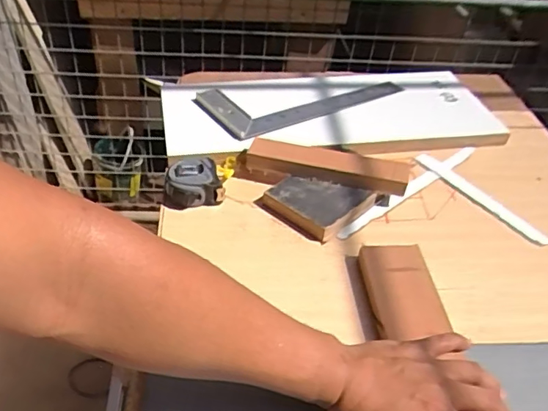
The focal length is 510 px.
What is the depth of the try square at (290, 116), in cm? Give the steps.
Endpoints: (195, 96), (402, 89)
Real size ≈ 33.1 cm
Size in pixels = sqrt((402 - 195)^2 + (96 - 89)^2) = 207 px
Depth = focal length * real size / size in pixels = 510 * 33.1 / 207 = 81.6 cm
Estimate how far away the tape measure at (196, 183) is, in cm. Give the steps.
Endpoints: (163, 184), (222, 184)
Real size ≈ 7.4 cm
Size in pixels = 222 - 163 = 59 px
Depth = focal length * real size / size in pixels = 510 * 7.4 / 59 = 64.0 cm
